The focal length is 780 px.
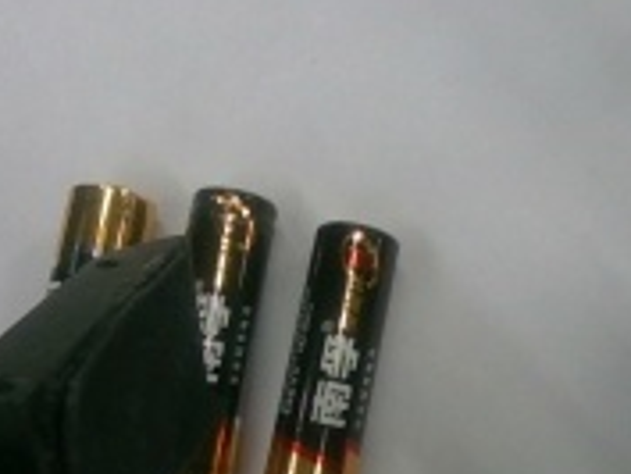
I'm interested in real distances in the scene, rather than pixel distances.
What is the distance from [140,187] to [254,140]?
0.022 meters

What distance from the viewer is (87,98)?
0.516ft

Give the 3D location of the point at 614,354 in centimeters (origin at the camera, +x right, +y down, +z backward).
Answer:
(5.0, 2.0, -12.3)

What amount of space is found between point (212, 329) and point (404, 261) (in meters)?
0.034

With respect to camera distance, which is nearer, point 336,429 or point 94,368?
point 94,368

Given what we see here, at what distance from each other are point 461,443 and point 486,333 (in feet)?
0.062

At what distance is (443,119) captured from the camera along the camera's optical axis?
141 millimetres

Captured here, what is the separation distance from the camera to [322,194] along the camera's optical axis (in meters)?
0.142

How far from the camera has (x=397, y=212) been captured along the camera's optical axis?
138mm

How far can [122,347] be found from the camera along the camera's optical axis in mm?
80

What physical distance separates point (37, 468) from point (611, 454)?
0.089 m

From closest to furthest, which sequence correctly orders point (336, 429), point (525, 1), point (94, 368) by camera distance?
point (94, 368) → point (336, 429) → point (525, 1)

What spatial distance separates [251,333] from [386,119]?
0.151 ft

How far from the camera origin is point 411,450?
0.412 ft

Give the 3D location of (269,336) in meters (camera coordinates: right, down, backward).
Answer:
(-0.007, 0.017, -0.136)

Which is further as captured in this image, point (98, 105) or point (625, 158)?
point (98, 105)

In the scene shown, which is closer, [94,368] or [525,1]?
[94,368]

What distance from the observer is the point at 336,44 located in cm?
15.0

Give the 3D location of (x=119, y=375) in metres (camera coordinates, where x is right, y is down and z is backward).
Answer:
(-0.019, 0.014, -0.079)

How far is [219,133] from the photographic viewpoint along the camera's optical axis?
15.0 cm

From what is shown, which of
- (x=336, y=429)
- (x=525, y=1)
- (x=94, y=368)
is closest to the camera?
(x=94, y=368)

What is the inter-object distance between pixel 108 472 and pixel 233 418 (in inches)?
2.11

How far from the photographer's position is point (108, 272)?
3.59 inches
